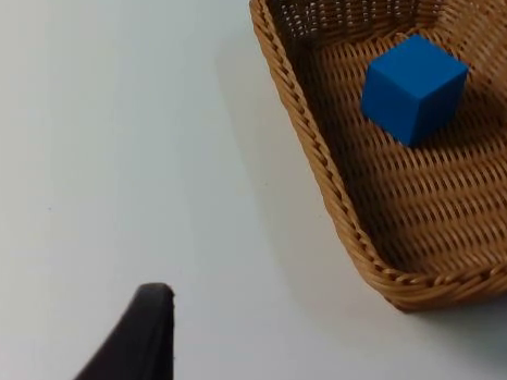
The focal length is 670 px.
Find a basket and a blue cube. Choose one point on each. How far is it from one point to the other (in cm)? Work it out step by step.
Basket: at (442, 221), depth ≈ 45.5 cm
Blue cube: at (415, 82), depth ≈ 46.8 cm
Difference in the image plane ≈ 9.7 cm
Depth difference = 46.8 - 45.5 = 1.3 cm
Total distance = sqrt(difference in the image plane^2 + depth difference^2) = sqrt(9.7^2 + 1.3^2) = 9.8 cm
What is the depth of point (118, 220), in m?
0.480
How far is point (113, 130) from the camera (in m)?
0.538
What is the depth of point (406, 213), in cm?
46.0
